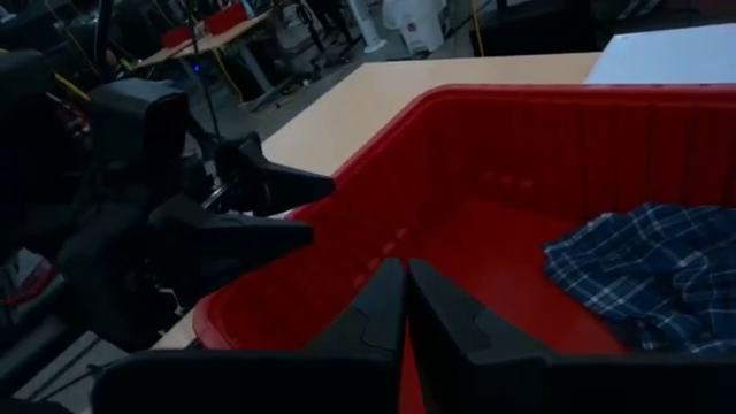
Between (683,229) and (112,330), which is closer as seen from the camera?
(112,330)

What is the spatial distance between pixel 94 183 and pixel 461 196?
497 millimetres

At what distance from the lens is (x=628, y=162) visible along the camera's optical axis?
1.295 feet

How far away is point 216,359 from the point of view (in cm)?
3.5

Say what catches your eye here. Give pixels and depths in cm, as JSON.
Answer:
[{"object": "shirt", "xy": [656, 270], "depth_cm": 39.8}]

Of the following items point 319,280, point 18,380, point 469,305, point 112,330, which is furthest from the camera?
point 18,380

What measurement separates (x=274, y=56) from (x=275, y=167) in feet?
15.804

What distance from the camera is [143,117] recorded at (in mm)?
213

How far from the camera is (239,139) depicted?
0.295m

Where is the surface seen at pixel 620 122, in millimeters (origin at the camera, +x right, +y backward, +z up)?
(252, -374, 88)

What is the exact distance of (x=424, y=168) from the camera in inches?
21.46

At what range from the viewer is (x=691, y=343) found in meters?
0.321

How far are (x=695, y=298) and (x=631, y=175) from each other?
0.134 m

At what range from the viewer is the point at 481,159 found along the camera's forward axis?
1.808ft

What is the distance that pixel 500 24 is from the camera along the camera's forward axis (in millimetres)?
1924

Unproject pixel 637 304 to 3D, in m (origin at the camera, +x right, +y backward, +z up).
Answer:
(0.285, -0.396, -0.101)

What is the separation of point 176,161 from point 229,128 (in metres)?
4.353

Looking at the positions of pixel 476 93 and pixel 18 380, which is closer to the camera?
pixel 476 93
